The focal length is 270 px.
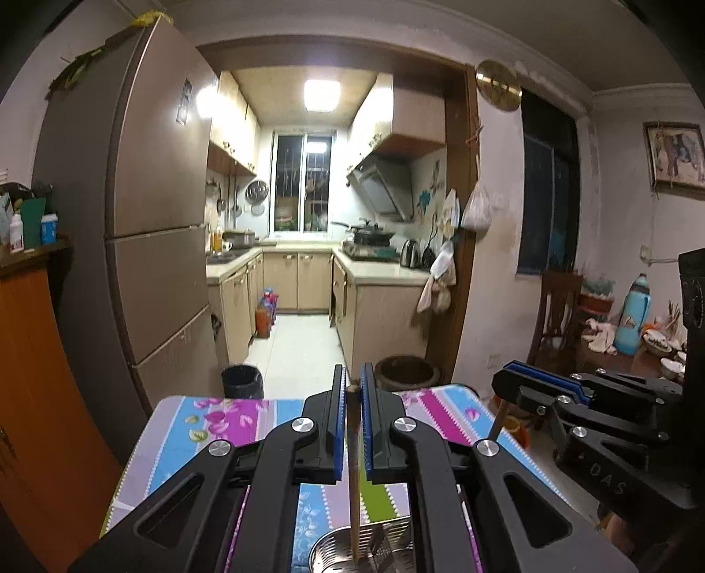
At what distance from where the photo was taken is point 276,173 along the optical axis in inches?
121.87

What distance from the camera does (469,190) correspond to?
124.8 cm

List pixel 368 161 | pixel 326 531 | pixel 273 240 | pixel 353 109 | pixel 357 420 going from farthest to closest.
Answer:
1. pixel 273 240
2. pixel 353 109
3. pixel 368 161
4. pixel 326 531
5. pixel 357 420

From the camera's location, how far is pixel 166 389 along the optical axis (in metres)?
0.699

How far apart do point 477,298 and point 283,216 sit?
267.5 centimetres

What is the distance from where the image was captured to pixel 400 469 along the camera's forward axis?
6.8 cm

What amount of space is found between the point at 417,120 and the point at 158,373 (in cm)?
178.3

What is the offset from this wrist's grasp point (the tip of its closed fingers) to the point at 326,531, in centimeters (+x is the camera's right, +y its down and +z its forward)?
(-3.5, 29.6, 15.3)

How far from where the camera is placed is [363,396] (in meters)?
0.097

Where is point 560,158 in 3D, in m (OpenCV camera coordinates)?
(1.564, -1.062, 1.361)

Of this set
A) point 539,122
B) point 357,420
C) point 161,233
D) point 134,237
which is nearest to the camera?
point 357,420

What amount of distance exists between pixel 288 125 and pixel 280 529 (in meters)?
3.703

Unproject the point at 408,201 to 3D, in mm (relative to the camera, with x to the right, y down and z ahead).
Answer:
(468, -807, 2081)

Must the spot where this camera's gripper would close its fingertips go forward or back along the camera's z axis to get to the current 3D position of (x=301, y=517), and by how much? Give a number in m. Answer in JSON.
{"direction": "forward", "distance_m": 0.171}

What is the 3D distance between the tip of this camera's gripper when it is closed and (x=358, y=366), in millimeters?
1701

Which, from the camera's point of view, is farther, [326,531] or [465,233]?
[465,233]

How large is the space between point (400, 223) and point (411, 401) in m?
1.991

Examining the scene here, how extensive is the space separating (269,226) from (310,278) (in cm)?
90.9

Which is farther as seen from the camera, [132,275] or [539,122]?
[539,122]

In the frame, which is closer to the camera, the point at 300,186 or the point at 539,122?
the point at 539,122

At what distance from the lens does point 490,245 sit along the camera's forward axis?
133.7 cm

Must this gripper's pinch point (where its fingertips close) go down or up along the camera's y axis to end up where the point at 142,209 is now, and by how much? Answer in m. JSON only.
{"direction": "up", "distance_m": 0.286}

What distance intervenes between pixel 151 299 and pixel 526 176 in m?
1.988

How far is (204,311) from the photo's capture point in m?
1.041

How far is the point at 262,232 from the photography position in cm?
316.9

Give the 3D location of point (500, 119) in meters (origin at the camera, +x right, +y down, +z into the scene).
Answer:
(0.859, -1.042, 1.130)

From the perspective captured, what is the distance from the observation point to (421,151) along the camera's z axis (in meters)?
1.673
